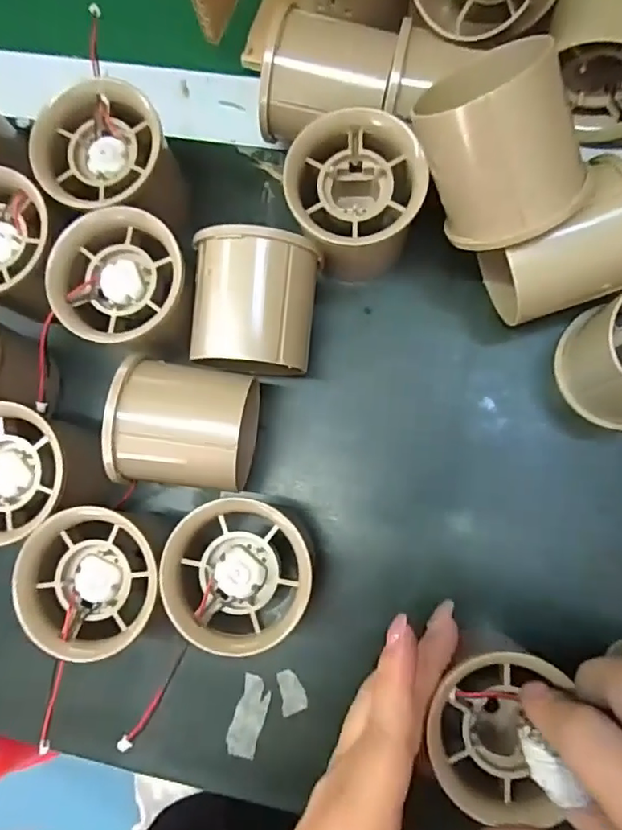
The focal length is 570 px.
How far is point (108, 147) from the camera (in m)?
0.234
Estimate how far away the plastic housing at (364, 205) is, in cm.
24.4
